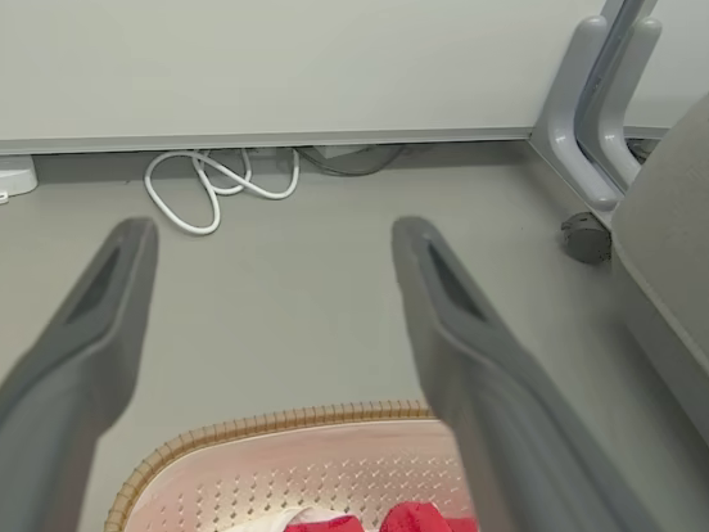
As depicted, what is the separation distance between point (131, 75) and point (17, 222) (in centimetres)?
21.6

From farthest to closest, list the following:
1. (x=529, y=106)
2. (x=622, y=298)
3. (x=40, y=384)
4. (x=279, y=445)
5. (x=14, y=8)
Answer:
(x=529, y=106) → (x=622, y=298) → (x=14, y=8) → (x=279, y=445) → (x=40, y=384)

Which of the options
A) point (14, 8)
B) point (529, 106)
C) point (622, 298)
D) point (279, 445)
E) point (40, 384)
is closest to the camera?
point (40, 384)

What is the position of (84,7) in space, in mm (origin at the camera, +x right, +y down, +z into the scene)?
(-266, -254, 571)

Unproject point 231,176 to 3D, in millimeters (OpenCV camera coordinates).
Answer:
(-155, -113, 780)

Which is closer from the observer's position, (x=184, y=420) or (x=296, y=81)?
(x=184, y=420)

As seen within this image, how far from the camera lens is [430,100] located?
77.9cm

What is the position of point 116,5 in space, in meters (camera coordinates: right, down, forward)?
(-0.235, -0.257, 0.578)

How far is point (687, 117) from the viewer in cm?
56.8

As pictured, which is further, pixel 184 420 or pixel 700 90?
pixel 700 90

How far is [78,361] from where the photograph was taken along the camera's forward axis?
0.254ft

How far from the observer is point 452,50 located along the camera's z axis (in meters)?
0.731

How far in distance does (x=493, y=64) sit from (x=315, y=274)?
1.115ft

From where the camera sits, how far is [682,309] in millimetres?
563

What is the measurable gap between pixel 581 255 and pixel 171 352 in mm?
511

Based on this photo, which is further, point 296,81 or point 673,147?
point 296,81

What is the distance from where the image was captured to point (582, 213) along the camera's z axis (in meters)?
0.802

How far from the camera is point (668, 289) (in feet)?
1.896

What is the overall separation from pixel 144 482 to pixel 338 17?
1.651 ft

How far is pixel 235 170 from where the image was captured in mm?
800

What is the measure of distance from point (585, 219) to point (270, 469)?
21.18 inches

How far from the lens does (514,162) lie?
931mm

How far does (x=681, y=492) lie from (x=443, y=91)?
484 mm
